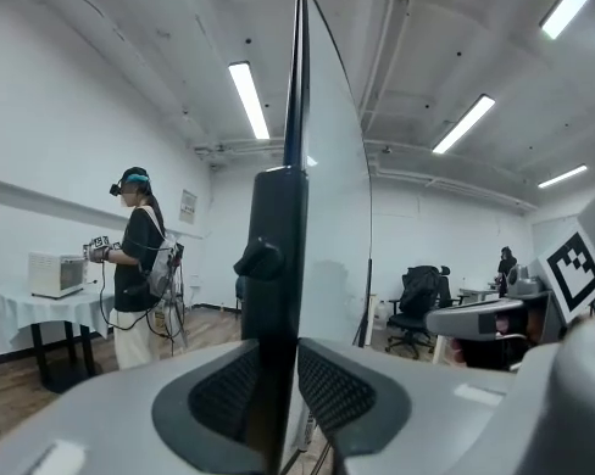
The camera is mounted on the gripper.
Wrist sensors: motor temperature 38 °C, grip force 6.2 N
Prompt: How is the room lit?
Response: By bright ceiling strip lights

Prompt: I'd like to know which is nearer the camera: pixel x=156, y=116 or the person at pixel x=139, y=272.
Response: The person at pixel x=139, y=272.

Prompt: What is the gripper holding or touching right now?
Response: It seems to be gripping a black fitting on the edge of a tall, glossy white panel.

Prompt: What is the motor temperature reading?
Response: 38 °C

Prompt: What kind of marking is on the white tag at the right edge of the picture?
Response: It has a black-and-white square pattern, like a fiducial marker.

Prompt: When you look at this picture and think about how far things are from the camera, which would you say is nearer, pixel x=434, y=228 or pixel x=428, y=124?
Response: Pixel x=428, y=124.

